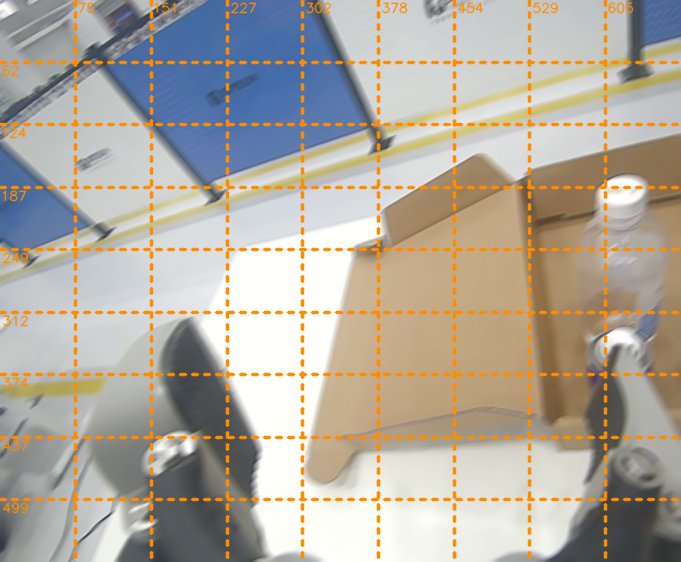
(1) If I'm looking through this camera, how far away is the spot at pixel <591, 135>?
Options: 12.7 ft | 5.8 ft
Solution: 5.8 ft
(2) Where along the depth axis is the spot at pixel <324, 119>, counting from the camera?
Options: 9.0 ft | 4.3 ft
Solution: 9.0 ft
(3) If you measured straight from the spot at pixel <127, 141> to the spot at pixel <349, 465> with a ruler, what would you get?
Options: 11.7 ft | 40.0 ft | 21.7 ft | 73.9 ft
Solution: 11.7 ft
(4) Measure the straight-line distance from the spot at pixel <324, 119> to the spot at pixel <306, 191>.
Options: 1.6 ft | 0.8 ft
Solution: 1.6 ft
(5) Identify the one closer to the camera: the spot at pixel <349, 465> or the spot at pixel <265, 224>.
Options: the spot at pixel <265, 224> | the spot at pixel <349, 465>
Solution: the spot at pixel <349, 465>
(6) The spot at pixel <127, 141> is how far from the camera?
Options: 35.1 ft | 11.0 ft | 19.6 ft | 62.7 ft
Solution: 11.0 ft
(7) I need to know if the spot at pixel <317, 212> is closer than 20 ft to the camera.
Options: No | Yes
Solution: Yes
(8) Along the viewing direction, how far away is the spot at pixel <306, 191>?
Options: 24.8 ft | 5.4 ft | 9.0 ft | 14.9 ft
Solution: 9.0 ft
